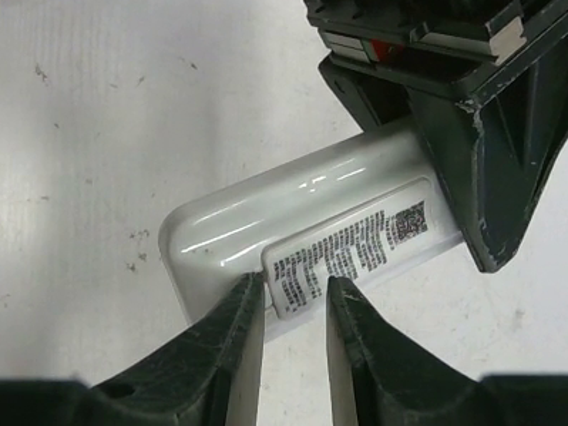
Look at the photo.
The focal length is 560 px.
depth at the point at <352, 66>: 0.16 meters
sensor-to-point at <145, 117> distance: 0.29 meters
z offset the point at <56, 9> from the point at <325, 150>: 0.11 meters
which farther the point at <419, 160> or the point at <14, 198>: the point at <14, 198>
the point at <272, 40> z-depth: 0.34 meters
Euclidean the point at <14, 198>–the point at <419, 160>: 0.18 meters
